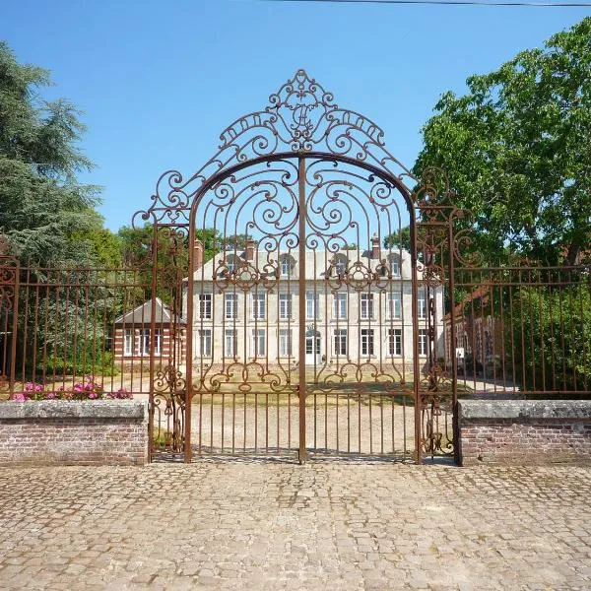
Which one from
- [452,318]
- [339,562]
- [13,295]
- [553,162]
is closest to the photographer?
[339,562]

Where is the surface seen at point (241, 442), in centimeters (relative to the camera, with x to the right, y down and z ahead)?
(-94, 259, 916)

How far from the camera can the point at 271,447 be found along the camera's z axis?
8344 mm

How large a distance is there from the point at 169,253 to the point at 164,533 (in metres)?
3.84

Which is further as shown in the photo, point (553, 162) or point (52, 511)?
point (553, 162)

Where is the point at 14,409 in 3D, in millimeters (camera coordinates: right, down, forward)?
(-3676, 1487, 6801)

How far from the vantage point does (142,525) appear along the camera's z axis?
468 cm

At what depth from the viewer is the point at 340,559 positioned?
3.97 m

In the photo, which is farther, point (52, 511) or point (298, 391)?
point (298, 391)

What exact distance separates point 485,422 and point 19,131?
20.1m

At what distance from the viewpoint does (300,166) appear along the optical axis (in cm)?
735

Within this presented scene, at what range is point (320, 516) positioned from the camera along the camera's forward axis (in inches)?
194

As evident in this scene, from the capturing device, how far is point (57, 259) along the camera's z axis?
1883 cm

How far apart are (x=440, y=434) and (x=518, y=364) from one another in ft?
22.6

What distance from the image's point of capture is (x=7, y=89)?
65.3 feet

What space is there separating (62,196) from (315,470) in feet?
56.3

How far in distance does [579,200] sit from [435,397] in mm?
10268

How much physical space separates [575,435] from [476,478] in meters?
1.59

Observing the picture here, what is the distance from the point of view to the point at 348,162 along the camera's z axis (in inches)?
289

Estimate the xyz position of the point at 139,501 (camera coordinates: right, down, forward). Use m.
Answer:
(-1.61, 2.13, 5.37)

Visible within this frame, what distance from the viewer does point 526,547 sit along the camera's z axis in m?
4.18

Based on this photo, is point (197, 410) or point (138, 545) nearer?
point (138, 545)

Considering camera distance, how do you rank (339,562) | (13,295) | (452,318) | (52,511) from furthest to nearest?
(13,295)
(452,318)
(52,511)
(339,562)
